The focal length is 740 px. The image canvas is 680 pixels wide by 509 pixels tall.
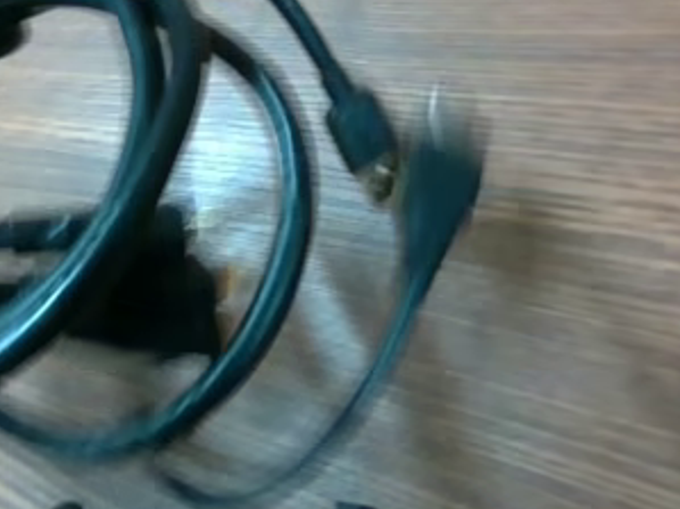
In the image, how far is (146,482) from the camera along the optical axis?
235 millimetres

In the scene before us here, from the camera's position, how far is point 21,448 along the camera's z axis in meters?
0.26

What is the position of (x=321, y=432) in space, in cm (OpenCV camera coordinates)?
(-0.6, 5.3, 22.0)

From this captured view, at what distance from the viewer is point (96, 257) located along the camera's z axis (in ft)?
0.37

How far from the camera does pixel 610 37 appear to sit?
228mm

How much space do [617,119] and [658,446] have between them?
89mm

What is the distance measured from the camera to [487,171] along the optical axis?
0.749ft

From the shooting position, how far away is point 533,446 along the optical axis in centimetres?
19.8

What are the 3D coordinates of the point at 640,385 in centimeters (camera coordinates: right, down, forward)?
(7.3, 3.2, 19.5)

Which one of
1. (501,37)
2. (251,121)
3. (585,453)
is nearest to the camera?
(585,453)

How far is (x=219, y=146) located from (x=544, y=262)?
12.3cm

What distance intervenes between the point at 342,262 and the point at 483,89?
0.07 metres

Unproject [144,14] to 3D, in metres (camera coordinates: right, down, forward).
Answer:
(-0.034, -0.042, 0.126)

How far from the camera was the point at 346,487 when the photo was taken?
0.21 metres

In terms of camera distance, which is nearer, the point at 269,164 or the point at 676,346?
the point at 676,346

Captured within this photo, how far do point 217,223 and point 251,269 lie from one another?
0.02 meters

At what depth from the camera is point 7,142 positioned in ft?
1.05

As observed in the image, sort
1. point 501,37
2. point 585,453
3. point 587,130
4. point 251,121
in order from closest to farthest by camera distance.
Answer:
point 585,453 < point 587,130 < point 501,37 < point 251,121

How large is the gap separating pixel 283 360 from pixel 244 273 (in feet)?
0.11

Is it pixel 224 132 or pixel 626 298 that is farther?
pixel 224 132

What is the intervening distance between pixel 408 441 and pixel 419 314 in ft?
0.12

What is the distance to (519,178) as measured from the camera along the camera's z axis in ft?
0.74

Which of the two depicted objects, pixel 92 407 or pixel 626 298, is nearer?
pixel 626 298
